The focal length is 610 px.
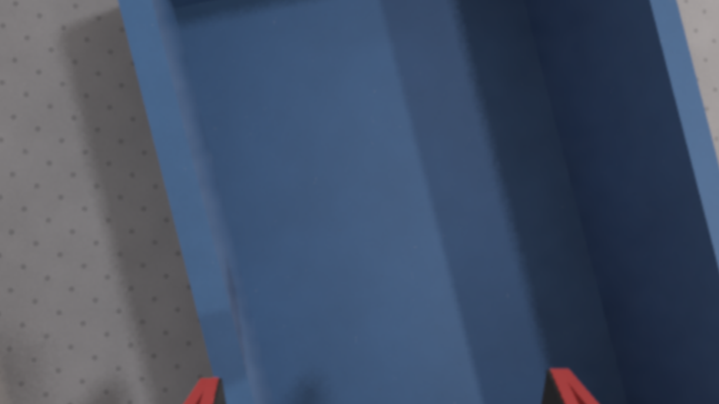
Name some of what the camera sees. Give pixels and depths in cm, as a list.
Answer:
- bin [444,186]: 23.2 cm

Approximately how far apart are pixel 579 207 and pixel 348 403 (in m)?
0.115

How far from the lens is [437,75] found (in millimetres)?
232

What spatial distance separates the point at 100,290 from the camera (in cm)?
21.6

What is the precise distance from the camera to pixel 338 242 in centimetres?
22.5

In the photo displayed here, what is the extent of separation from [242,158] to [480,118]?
0.091 meters

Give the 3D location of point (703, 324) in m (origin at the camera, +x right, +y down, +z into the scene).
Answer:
(0.102, 0.036, 0.183)

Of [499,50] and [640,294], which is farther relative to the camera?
[499,50]

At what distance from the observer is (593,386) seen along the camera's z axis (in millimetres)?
239

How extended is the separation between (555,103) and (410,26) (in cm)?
6.3

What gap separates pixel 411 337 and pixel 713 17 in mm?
181

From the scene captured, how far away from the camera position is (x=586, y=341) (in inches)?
9.40

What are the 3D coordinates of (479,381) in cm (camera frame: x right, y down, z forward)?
(4.5, 6.8, 23.2)

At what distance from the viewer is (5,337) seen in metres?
0.211

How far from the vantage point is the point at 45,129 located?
214 mm

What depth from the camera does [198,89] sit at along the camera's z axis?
21.9cm
